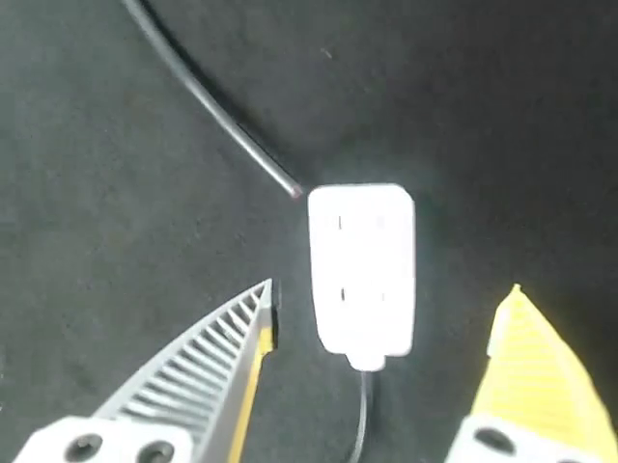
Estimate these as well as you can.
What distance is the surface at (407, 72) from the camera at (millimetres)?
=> 169 millimetres
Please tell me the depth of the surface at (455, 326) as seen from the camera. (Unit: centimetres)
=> 17.1 centimetres
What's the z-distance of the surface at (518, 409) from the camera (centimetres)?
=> 8.4 centimetres
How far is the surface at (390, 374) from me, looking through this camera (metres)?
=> 0.179 metres
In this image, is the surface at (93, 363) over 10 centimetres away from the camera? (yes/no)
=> yes
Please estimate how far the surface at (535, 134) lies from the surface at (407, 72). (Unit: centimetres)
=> 5.2 centimetres
